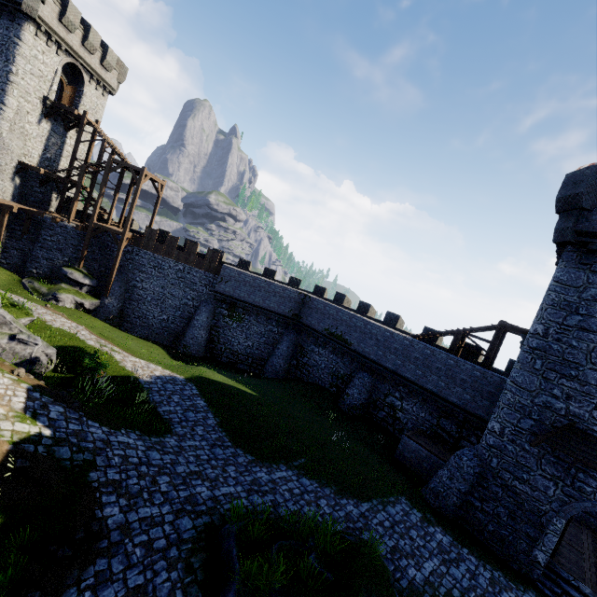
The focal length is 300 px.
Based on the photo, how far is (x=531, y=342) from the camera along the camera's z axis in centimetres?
1370

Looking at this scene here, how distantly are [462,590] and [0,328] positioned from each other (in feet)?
63.4

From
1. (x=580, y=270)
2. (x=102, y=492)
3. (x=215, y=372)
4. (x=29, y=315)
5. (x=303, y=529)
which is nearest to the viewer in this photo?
(x=102, y=492)

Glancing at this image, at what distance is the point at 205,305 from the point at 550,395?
81.2 feet

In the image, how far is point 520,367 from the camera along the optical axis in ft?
45.4

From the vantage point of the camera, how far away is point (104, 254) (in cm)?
2772

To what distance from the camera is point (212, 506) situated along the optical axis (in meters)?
9.62

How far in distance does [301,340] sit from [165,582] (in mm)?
20954

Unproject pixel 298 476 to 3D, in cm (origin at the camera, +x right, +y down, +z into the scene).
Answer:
(-2, 768, 1291)

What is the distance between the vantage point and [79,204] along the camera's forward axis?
31.3m

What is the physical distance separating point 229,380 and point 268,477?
9158 mm

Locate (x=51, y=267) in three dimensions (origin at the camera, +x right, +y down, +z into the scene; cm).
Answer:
(-2167, -274, 2622)

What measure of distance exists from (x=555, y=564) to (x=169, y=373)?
20.5 metres

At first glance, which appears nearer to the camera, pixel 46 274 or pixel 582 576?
pixel 582 576

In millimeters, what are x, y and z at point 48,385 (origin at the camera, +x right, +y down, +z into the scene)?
(-9195, 3214, 11000)

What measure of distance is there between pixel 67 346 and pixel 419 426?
2144 cm

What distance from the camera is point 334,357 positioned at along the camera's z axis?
2491cm

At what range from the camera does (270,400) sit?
63.6 ft

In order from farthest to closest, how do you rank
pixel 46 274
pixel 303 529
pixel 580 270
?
pixel 46 274 → pixel 580 270 → pixel 303 529

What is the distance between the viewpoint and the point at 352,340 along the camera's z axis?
77.0ft

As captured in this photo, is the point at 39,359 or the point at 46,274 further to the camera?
the point at 46,274

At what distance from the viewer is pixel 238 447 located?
43.8 feet

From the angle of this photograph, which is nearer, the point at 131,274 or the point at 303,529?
the point at 303,529
